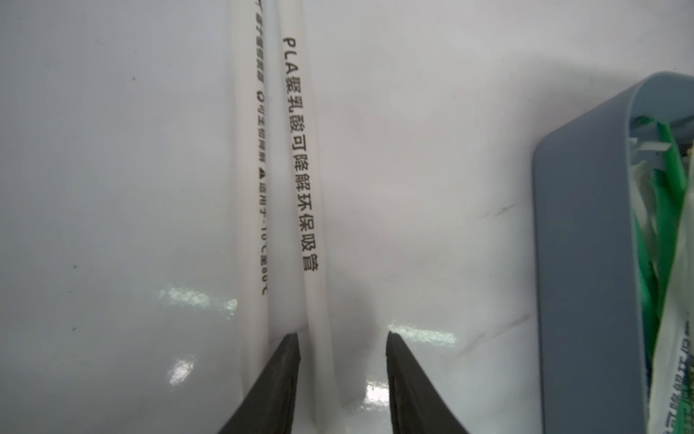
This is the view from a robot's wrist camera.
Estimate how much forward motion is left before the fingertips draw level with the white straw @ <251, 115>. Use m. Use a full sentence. The forward distance from the fingertips along the approach axis to the white straw @ <251, 115> is 0.041 metres.
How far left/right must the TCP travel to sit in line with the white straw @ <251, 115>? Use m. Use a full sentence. Relative to the jaws, the side-to-side position of the white straw @ <251, 115> is 0.037 metres left.
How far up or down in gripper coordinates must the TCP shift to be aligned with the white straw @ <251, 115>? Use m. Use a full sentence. The up/down move of the end effector in its own frame that lines it up with the white straw @ <251, 115> is 0.077 metres up.
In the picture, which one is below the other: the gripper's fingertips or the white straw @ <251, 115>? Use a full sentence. The gripper's fingertips appear below the white straw @ <251, 115> in the picture.
